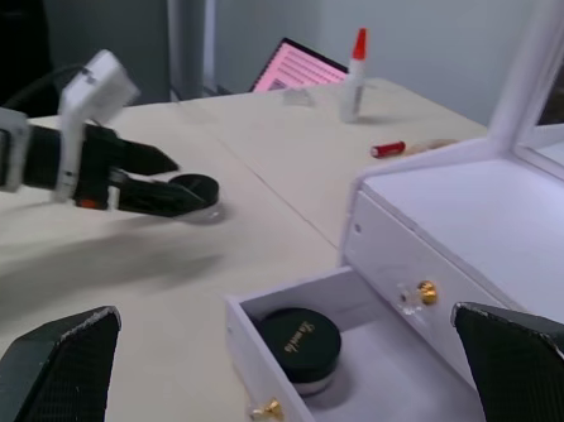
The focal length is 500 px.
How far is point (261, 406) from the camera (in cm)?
30.0
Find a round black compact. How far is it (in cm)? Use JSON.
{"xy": [304, 340], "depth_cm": 30.1}
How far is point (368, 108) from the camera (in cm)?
76.8
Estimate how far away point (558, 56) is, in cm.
31.1
